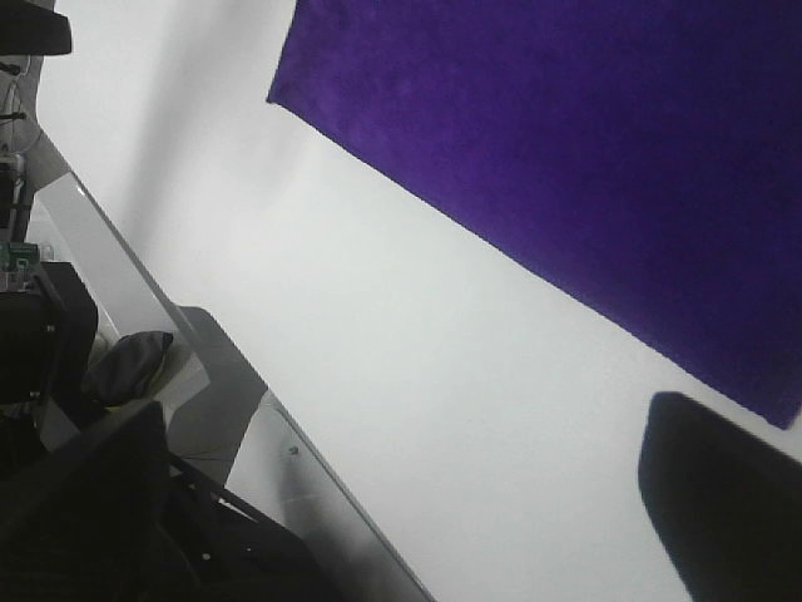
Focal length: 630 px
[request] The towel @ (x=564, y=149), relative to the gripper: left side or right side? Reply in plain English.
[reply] Aligning the TCP with the towel @ (x=564, y=149) requires a shift to the right.
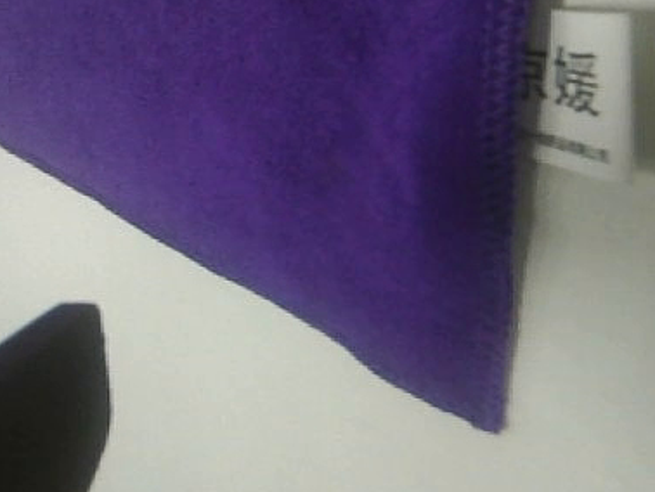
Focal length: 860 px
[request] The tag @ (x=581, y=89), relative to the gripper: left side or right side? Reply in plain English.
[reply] Aligning the TCP with the tag @ (x=581, y=89) requires a shift to the right.
